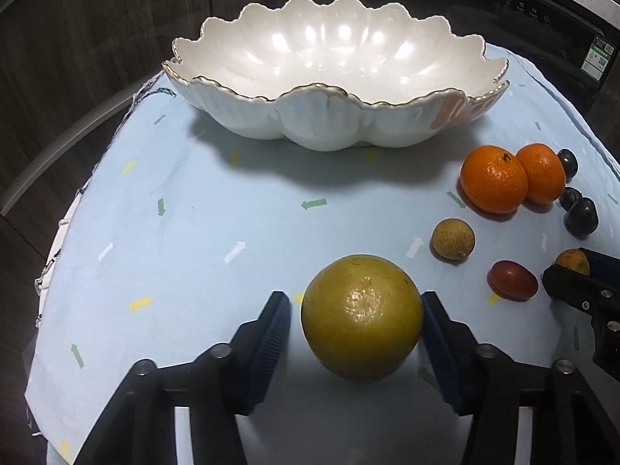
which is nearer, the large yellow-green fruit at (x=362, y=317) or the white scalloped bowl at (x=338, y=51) the large yellow-green fruit
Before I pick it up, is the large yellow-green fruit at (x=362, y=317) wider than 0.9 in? yes
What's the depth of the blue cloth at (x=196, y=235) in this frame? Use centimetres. around 14.4 cm
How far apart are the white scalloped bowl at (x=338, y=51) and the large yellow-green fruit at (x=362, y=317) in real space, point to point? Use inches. around 11.9 in
